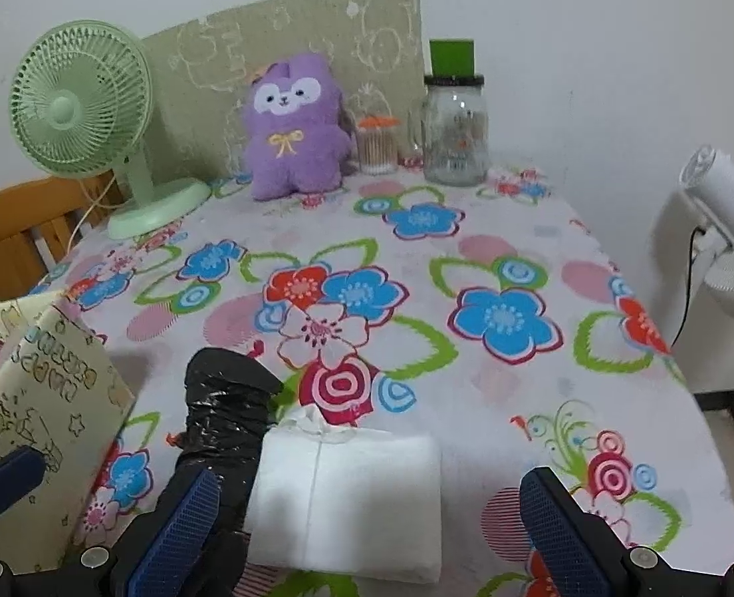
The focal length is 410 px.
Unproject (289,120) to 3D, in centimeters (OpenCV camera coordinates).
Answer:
(-9.7, -22.9, 48.1)

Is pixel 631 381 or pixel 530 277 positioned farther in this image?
pixel 530 277

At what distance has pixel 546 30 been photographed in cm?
47.4

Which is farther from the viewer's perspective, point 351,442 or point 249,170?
point 249,170

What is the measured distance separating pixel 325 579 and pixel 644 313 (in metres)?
0.295

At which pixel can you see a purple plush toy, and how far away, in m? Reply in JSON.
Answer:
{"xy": [294, 126], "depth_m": 0.482}

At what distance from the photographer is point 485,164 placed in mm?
488

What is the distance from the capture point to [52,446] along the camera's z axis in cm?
16.2

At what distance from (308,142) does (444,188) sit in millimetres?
177

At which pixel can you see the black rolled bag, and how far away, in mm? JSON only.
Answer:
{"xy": [225, 415], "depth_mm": 197}

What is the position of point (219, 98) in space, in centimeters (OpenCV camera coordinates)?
(-23.2, -32.7, 57.2)

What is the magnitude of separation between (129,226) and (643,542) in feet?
2.091

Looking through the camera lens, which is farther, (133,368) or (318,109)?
(318,109)

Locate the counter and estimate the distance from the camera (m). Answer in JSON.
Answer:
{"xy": [503, 236], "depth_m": 0.378}

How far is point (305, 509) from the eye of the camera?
15.8cm

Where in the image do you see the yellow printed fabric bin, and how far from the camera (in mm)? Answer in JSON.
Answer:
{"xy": [38, 436], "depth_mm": 154}

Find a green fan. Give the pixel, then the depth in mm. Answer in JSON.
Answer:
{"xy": [82, 100], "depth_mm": 352}

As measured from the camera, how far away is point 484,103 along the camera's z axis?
44.2 centimetres

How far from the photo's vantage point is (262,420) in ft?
0.682

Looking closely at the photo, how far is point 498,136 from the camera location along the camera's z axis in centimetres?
58.4

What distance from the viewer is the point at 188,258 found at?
414 mm

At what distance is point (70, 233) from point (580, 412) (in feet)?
2.945

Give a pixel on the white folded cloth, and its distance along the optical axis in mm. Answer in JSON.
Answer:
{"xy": [348, 506], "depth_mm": 157}
